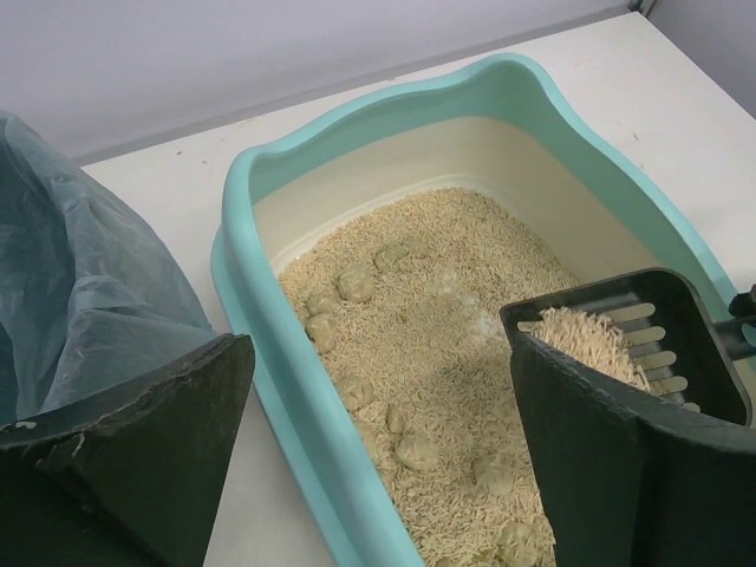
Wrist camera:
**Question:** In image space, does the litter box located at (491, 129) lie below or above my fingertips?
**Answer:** above

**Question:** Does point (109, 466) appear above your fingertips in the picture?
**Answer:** nope

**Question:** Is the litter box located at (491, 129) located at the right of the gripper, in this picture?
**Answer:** yep

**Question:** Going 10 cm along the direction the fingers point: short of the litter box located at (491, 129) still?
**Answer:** yep

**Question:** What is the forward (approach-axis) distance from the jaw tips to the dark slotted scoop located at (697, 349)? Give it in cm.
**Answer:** 6.1

